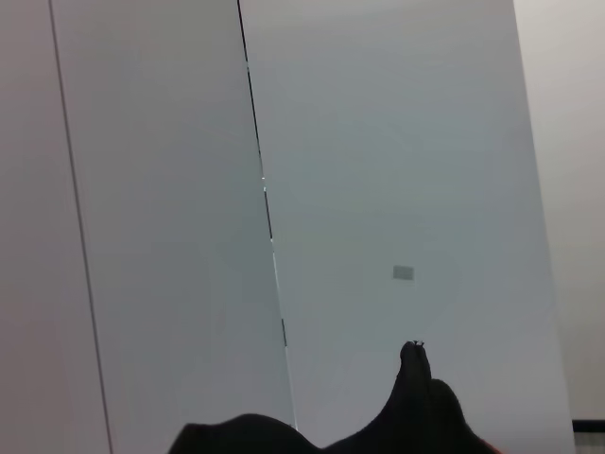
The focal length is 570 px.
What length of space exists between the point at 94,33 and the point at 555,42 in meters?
2.148

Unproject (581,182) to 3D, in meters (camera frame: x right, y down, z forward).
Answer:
(1.109, -0.185, 2.261)

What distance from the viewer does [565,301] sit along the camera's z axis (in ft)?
7.582

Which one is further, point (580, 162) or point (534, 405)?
point (580, 162)

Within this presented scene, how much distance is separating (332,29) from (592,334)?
6.350ft

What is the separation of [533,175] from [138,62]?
1.766 feet

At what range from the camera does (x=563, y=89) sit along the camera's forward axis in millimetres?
2280

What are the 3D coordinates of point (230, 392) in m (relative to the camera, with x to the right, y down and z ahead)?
(-0.085, 0.211, 0.746)

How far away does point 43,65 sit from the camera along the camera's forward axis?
0.531 m

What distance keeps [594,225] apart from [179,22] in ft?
6.531

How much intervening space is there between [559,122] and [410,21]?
168.7 centimetres

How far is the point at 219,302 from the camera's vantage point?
75.4cm

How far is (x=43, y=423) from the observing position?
480 mm

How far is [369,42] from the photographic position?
34.15 inches

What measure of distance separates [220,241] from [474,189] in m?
0.365

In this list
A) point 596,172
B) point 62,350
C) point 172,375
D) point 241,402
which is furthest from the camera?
point 596,172

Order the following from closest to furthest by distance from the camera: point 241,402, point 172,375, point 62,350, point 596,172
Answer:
point 62,350
point 172,375
point 241,402
point 596,172

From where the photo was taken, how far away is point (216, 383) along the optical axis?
0.721m

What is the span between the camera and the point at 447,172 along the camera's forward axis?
83.3 centimetres

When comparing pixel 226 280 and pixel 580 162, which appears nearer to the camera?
pixel 226 280

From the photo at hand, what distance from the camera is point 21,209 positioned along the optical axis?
487mm

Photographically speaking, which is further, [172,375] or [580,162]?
[580,162]

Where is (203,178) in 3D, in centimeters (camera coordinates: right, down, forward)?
(-12.3, -6.8, 76.3)
